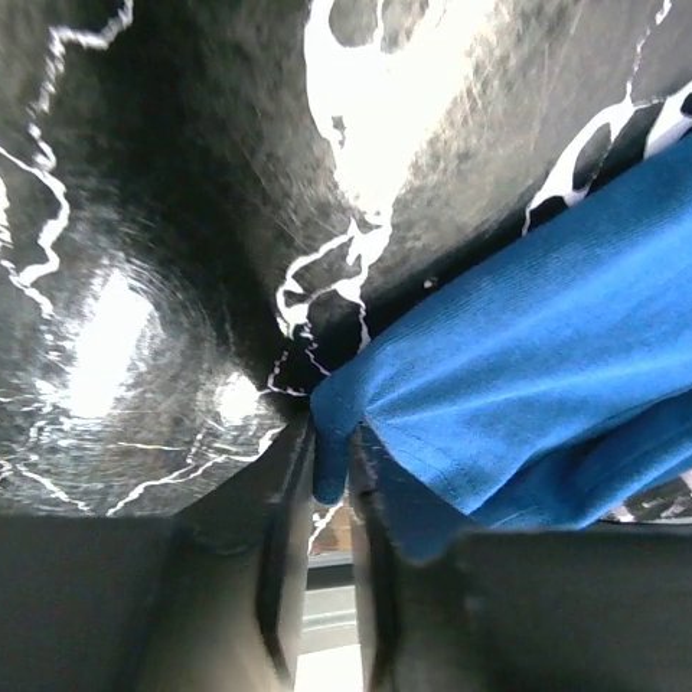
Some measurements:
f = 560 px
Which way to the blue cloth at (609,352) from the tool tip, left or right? right
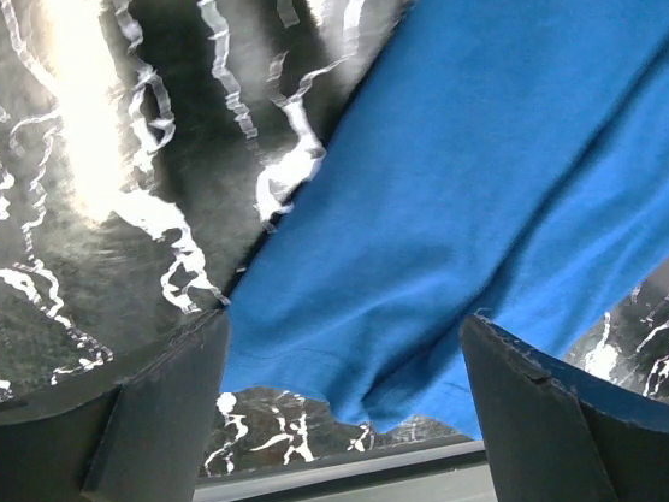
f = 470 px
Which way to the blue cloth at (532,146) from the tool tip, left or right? right
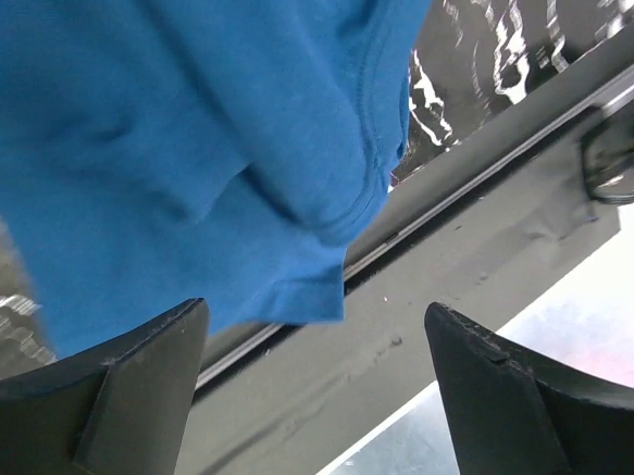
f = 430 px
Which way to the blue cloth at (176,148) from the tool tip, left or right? left
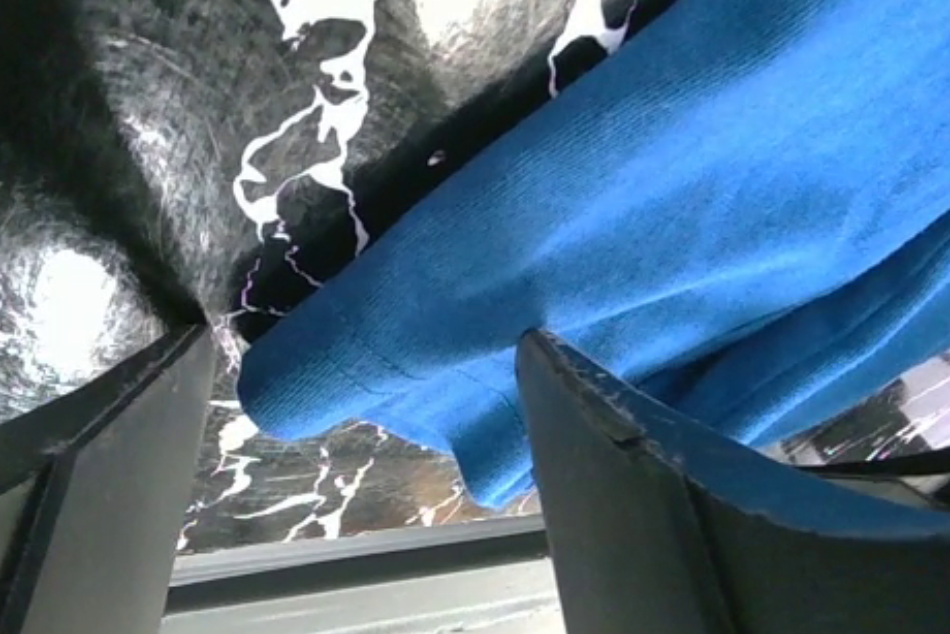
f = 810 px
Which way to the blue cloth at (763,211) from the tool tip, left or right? right
